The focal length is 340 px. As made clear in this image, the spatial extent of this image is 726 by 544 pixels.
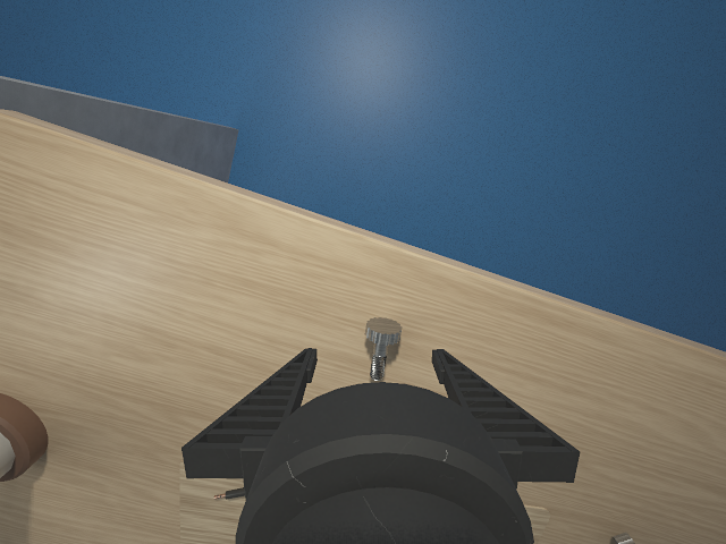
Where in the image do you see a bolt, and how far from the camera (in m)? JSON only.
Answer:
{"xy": [382, 337], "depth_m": 0.257}

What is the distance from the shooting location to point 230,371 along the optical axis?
0.303 meters

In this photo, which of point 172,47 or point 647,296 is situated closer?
point 172,47

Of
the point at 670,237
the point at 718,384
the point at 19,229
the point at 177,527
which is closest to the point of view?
the point at 19,229

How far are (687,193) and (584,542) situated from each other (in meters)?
1.035

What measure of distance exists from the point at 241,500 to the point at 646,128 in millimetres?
1211

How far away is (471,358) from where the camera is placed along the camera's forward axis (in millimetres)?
295

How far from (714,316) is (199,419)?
58.13 inches

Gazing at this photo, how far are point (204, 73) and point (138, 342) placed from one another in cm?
84.9

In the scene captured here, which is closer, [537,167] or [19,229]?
[19,229]

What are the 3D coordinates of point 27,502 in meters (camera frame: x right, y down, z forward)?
(-0.357, 0.246, 0.360)

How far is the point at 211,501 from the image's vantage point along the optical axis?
0.352 metres

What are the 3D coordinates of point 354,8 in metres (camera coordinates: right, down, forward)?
(-0.021, -0.646, 0.829)

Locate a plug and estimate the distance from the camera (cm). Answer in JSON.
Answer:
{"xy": [231, 494], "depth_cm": 34.0}

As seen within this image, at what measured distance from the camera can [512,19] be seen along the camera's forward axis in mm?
831

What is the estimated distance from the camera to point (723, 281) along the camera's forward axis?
40.81 inches

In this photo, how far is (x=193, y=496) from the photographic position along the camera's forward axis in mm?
351

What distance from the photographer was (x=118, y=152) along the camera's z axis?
0.248 m

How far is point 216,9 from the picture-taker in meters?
0.834
